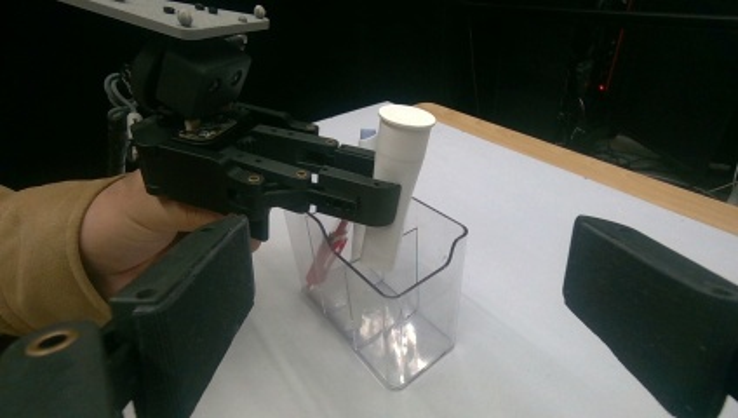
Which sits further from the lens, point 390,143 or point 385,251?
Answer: point 385,251
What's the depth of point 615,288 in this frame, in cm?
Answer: 7.5
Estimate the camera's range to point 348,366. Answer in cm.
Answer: 26.1
